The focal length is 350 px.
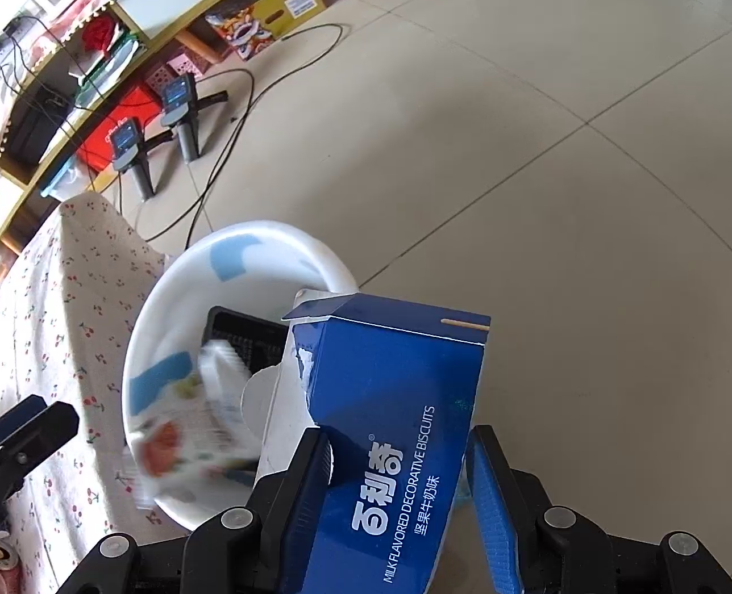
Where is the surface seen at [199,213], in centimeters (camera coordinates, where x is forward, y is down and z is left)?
(72.5, -16.2, 32.0)

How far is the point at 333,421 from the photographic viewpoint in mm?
108

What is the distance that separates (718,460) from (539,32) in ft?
2.566

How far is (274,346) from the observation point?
30.5 cm

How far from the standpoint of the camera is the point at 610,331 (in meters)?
0.395

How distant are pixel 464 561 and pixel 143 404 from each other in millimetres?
351

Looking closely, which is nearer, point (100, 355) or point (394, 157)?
point (100, 355)

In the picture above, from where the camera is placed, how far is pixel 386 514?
0.329 feet

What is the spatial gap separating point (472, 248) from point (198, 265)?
1.123 feet

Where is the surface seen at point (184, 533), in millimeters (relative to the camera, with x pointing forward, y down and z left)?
(221, 156, 126)

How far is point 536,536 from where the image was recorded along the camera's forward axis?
64 mm

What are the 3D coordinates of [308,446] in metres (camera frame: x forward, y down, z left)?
(0.095, 0.037, 0.015)

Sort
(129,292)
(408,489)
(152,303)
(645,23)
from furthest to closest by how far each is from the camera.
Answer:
(645,23) → (129,292) → (152,303) → (408,489)

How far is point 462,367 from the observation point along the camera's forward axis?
0.102 meters

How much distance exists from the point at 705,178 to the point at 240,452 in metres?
0.648

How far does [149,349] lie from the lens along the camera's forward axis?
26.3cm

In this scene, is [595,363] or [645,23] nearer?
[595,363]

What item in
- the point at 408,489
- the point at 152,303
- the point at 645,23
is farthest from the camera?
the point at 645,23

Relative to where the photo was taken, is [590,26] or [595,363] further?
[590,26]

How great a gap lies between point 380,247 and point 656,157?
427 mm

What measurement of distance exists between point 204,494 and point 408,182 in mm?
486

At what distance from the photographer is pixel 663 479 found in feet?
1.028

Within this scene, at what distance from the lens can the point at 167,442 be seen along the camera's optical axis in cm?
23.5
